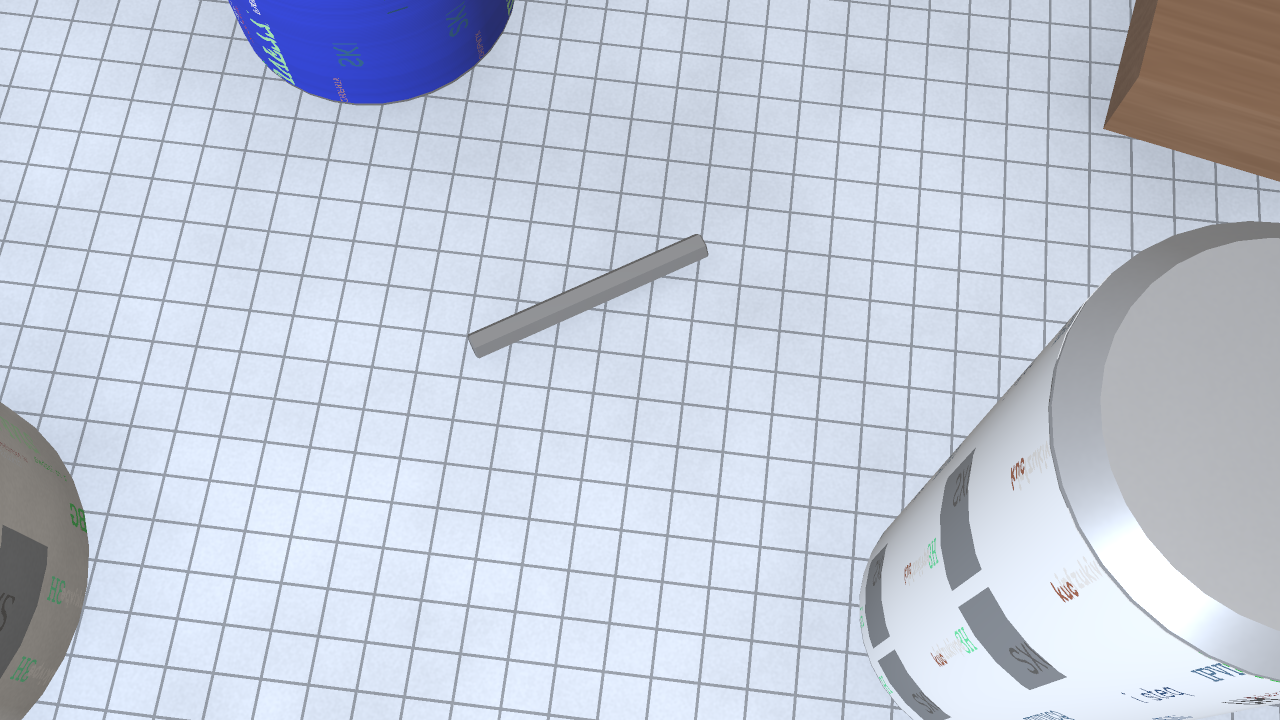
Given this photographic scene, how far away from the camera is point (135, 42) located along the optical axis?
31.0cm

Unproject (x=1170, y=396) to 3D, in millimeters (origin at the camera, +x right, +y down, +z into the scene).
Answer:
(57, 4, 142)

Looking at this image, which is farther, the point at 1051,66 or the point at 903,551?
the point at 1051,66

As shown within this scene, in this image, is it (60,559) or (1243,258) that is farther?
(60,559)

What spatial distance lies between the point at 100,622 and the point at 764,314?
0.496 ft

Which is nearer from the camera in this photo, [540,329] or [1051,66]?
[540,329]

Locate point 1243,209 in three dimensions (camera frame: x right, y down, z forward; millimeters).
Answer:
(137, -34, 299)

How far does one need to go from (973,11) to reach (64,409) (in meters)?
0.226

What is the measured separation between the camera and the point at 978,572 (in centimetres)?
17.9

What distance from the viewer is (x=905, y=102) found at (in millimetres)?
308

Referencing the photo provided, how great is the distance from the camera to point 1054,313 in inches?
11.42

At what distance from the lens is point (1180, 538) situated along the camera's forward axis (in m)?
0.137

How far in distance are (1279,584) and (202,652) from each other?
20.2 centimetres

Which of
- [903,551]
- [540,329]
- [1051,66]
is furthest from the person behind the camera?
[1051,66]

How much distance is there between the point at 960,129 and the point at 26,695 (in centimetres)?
23.0

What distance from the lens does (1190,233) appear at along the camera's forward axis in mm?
153

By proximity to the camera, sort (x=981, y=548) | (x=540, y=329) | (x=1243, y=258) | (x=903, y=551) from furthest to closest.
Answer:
(x=540, y=329) → (x=903, y=551) → (x=981, y=548) → (x=1243, y=258)

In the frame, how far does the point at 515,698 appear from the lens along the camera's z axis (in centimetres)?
26.1

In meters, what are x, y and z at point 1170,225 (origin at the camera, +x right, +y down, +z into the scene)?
(0.120, -0.030, 0.298)

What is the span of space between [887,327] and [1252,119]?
90mm

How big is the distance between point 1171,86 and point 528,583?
173 millimetres

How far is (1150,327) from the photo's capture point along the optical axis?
14.5 cm

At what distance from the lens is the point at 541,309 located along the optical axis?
0.929ft
